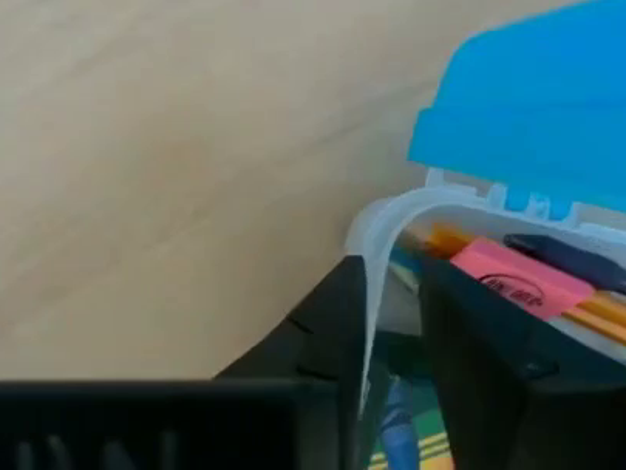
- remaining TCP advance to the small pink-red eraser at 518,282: 29 millimetres
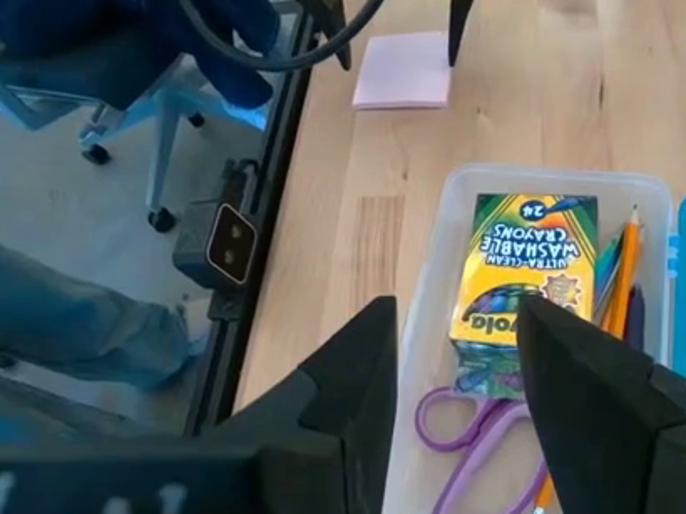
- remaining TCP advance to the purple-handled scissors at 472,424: 141 millimetres
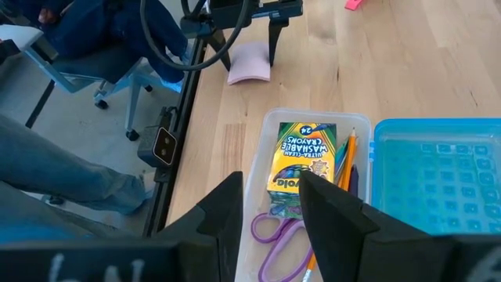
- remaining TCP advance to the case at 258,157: 214 millimetres
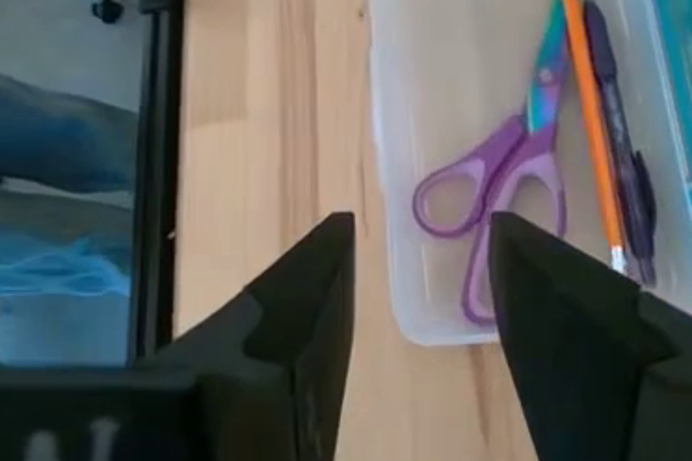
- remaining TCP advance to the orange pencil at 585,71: 183 millimetres
